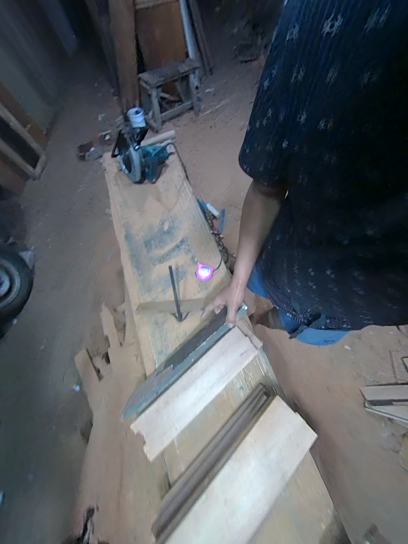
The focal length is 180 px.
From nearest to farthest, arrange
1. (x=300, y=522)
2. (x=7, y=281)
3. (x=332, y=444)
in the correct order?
(x=300, y=522)
(x=332, y=444)
(x=7, y=281)

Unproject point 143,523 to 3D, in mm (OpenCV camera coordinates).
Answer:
(-188, 782, 569)

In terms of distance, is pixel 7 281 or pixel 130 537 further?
pixel 7 281

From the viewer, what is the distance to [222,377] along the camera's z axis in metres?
0.557

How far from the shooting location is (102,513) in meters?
0.597

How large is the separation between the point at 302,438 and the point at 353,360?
42.51 inches

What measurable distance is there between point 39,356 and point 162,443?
1390 millimetres

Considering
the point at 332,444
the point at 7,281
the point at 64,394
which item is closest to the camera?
the point at 332,444

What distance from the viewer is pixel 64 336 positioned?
1443 millimetres

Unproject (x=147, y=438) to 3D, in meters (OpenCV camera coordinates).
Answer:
(-0.158, 0.465, 0.513)

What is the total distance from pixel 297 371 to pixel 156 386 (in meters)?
0.955

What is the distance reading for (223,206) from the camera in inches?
71.66

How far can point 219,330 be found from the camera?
0.493 metres

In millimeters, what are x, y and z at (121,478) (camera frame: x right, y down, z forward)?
(-283, 709, 630)

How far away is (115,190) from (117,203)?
0.314 ft

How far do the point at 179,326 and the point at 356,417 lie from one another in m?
1.354

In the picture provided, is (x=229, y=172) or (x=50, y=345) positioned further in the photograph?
(x=229, y=172)

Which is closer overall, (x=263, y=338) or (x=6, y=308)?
(x=263, y=338)

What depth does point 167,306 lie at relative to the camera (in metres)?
0.682

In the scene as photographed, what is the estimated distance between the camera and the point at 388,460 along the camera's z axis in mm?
1034

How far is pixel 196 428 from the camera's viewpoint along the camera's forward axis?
608mm

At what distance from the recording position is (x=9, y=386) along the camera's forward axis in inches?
46.94

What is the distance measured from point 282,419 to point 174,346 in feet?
1.248
